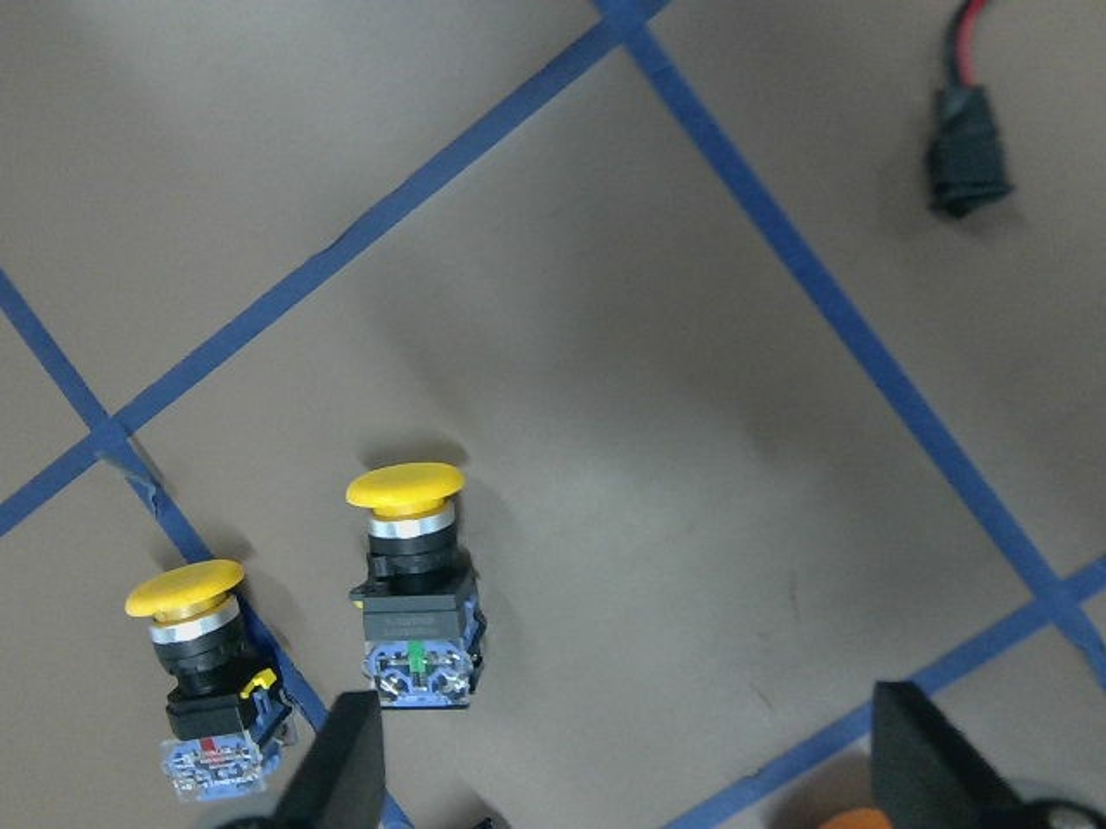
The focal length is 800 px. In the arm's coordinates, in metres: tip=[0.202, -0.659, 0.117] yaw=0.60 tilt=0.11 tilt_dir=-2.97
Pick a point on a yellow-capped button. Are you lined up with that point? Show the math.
Yellow-capped button: pixel (408, 491)
Where the gripper would land: (631, 556)
Error right in the image ≈ -0.069 m
Error up in the image ≈ 0.029 m
Image right, in the arm's axes = (cos(yaw), sin(yaw)) = (cos(0.60), sin(0.60)) = (0.825, 0.565)
Image up, in the arm's axes = (-sin(yaw), cos(yaw)) = (-0.565, 0.825)
Move = error right × image right + error up × image up = -0.069 × (0.825, 0.565) + 0.029 × (-0.565, 0.825) = (-0.073, -0.015) m
Goal = tip + move = (0.202, -0.659) + (-0.073, -0.015) = (0.129, -0.674) m
Distance to move = √((-0.073)² + (-0.015)²) = 0.075 m
Lined up (within 0.02 m)? 0.075 ≥ 0.02, so no
